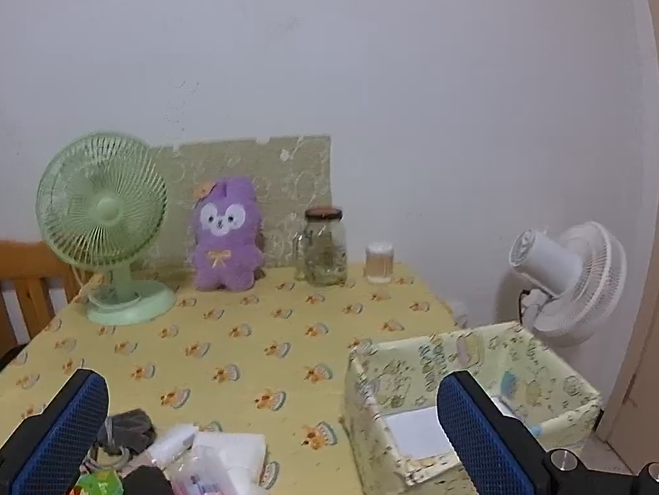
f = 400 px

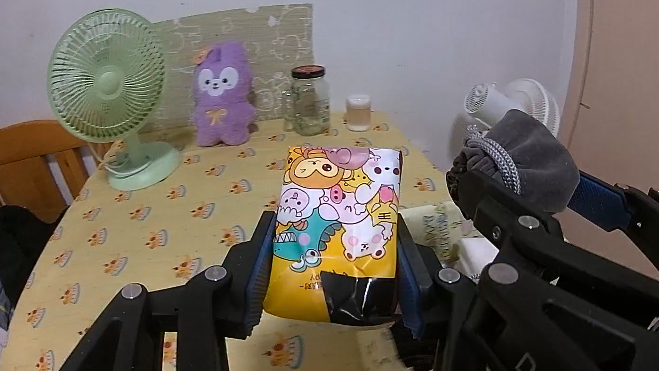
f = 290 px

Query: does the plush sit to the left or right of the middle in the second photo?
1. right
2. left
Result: 2. left
